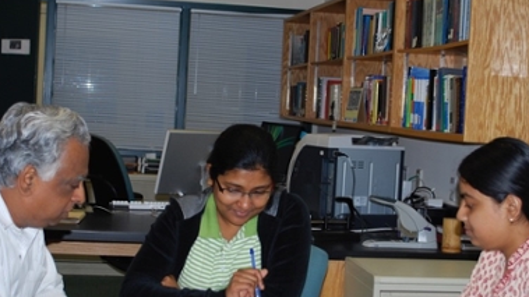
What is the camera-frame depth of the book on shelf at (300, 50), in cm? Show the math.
Edges: (299, 33), (298, 65)
Physical span across the view ≈ 24.8 cm
Span in the image = sqrt((299 - 298)^2 + (65 - 33)^2) = 32 px
Focal length ≈ 880 px
Distance from the camera = focal length * physical span / span in the image = 880 * 24.8 / 32 = 682.0 cm
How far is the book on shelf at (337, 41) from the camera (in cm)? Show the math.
Edges: (336, 24), (335, 59)
Physical span across the view ≈ 24.0 cm
Span in the image = sqrt((336 - 335)^2 + (59 - 24)^2) = 35 px
Distance from the camera = focal length * physical span / span in the image = 880 * 24.0 / 35 = 603.4 cm
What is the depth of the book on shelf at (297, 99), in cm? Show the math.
Edges: (298, 81), (296, 116)
Physical span across the view ≈ 26.6 cm
Span in the image = sqrt((298 - 296)^2 + (116 - 81)^2) = 35 px
Distance from the camera = focal length * physical span / span in the image = 880 * 26.6 / 35 = 668.8 cm
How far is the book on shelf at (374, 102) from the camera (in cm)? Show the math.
Edges: (375, 74), (374, 124)
Physical span across the view ≈ 27.6 cm
Span in the image = sqrt((375 - 374)^2 + (124 - 74)^2) = 50 px
Distance from the camera = focal length * physical span / span in the image = 880 * 27.6 / 50 = 485.8 cm
